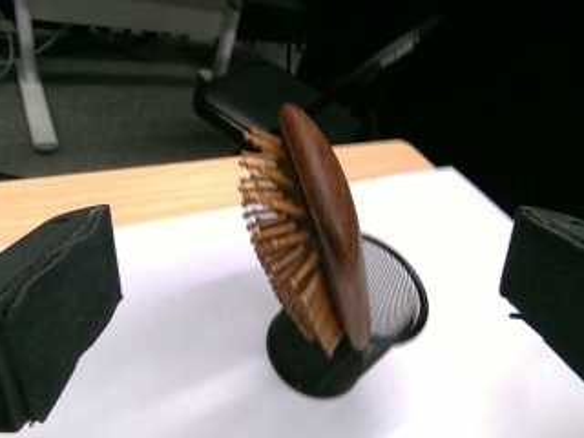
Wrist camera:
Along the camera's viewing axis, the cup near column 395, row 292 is twelve inches out.
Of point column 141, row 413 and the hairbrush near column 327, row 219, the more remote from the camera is point column 141, row 413.
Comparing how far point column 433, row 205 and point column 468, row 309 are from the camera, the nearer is point column 468, row 309.
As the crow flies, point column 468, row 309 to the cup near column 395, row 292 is seven inches.
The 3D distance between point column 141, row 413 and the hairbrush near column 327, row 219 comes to eight inches.
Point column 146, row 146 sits fifty-six inches from the camera.
